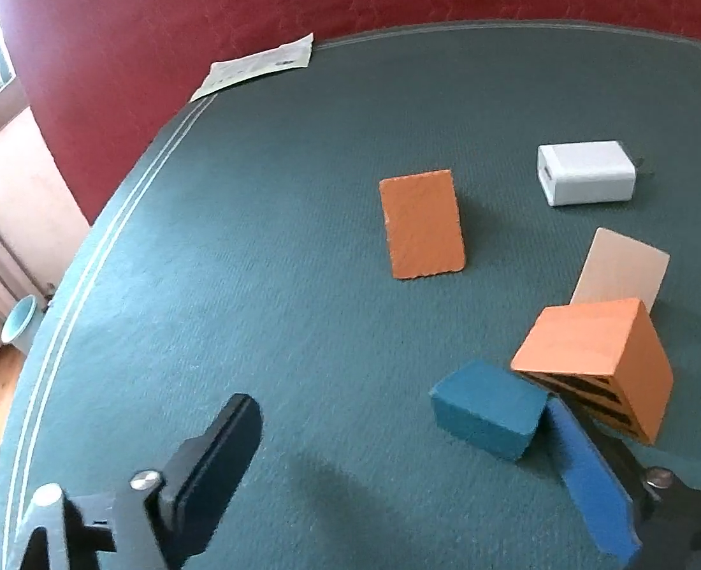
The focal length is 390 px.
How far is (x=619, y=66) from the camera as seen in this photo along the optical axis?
1.003 ft

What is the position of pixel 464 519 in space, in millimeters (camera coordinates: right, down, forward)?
(38, 84, 118)

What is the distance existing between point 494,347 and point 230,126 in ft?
1.15

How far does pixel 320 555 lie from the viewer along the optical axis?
0.396 ft

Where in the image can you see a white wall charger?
[588, 172]

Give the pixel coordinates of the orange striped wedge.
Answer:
(601,350)

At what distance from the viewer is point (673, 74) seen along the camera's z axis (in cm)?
28.4

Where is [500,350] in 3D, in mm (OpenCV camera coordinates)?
(63, 28, 155)

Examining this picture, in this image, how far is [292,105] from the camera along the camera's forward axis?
1.214 ft

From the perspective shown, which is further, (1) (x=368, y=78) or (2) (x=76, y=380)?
(1) (x=368, y=78)

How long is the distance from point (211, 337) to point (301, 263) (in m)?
0.07

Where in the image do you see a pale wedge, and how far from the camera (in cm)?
[623, 264], 11.9 cm

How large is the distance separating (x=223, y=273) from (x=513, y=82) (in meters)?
0.30

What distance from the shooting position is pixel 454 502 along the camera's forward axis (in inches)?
4.83

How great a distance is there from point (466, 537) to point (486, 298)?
105 millimetres

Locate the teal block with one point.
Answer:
[489,408]

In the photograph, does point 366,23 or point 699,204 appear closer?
point 699,204

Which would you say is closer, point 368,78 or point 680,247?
point 680,247

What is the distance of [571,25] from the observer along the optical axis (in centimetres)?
41.0

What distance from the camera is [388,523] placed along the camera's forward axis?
0.405 feet

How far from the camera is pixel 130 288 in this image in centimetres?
24.7

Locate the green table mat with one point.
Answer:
(289, 350)
